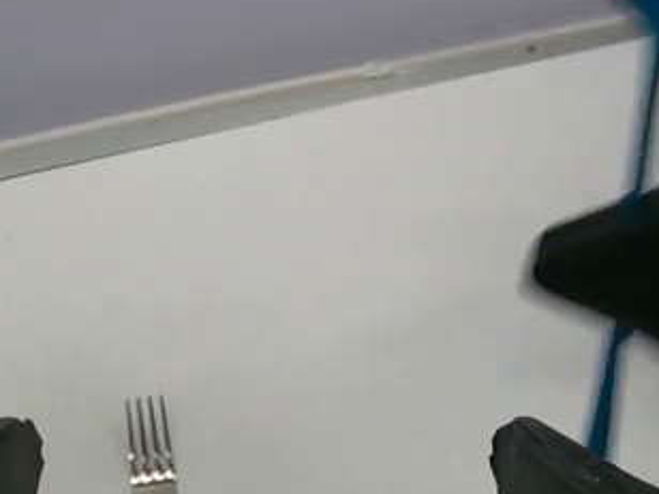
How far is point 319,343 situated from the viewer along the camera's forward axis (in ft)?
1.69

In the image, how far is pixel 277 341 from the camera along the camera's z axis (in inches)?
20.16

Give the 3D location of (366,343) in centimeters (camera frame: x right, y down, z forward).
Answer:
(2.3, 6.0, 51.9)

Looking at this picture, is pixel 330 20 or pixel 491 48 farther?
pixel 491 48

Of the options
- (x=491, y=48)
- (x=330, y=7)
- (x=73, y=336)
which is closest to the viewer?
(x=73, y=336)

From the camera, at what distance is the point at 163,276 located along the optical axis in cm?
53.0

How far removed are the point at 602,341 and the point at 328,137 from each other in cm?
23.8

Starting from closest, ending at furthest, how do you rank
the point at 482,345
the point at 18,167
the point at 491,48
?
the point at 482,345 → the point at 18,167 → the point at 491,48

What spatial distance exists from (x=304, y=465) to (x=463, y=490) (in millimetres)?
91

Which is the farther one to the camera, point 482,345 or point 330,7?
point 330,7

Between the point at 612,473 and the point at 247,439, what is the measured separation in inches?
14.94

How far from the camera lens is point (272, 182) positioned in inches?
23.16

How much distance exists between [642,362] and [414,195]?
189 mm

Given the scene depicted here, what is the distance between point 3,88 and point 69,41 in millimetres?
55

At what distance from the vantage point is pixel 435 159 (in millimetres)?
622

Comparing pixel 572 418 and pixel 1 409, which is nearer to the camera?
pixel 1 409

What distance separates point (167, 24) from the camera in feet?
1.88

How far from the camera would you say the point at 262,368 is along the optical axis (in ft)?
1.64

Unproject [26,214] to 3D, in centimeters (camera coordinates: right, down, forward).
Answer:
(-19.9, -2.1, 54.7)

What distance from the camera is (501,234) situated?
587mm

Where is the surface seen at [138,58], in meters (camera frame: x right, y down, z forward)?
(-0.132, -0.128, 0.586)

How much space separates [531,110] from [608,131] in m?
0.06

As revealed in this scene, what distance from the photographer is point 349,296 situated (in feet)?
1.77
